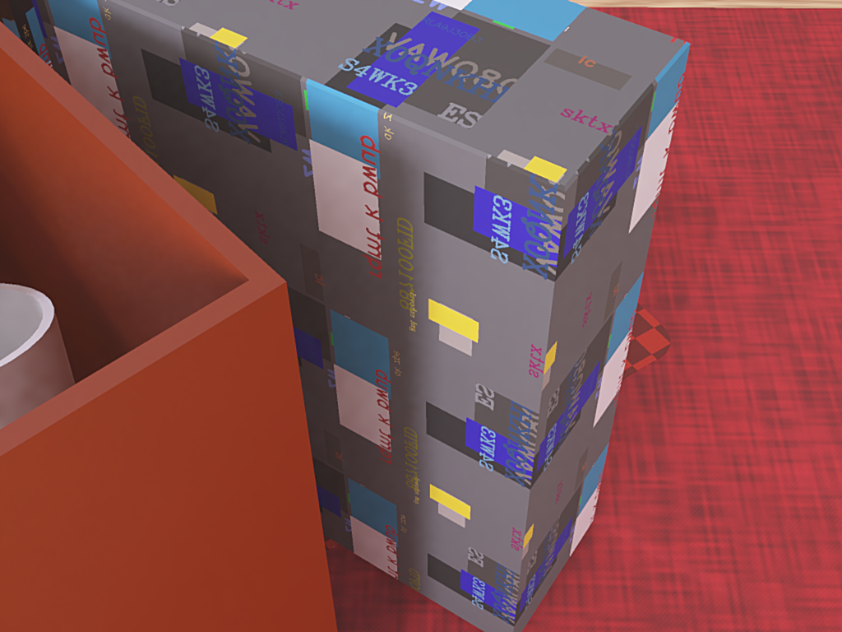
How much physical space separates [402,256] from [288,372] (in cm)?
5.8

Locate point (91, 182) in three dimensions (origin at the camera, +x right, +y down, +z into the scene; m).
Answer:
(-0.079, -0.032, 0.267)

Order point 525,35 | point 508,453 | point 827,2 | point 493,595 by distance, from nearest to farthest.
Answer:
point 525,35 < point 508,453 < point 493,595 < point 827,2

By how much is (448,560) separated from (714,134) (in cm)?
30.6

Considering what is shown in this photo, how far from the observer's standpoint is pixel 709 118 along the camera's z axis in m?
0.592

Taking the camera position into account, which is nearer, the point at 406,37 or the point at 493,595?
the point at 406,37

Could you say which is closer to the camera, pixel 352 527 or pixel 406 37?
pixel 406 37

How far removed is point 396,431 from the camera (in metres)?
0.343

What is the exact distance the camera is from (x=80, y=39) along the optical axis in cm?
30.1

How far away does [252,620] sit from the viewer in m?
0.290

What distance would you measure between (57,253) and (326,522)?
14.8cm

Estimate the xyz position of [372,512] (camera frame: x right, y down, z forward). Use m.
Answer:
(-0.017, 0.068, 0.391)

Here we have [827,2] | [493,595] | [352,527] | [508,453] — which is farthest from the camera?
[827,2]

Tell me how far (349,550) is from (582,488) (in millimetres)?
95

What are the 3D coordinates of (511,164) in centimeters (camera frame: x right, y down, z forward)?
(1.9, -3.2, 23.9)

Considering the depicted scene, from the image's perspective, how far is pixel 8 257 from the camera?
401mm

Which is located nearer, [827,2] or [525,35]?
[525,35]

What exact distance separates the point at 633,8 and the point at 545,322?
444 millimetres

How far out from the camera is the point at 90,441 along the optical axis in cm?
20.5

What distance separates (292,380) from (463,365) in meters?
0.071

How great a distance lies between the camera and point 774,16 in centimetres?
65.4

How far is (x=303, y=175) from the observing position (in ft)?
0.930

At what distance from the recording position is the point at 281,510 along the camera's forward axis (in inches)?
10.52
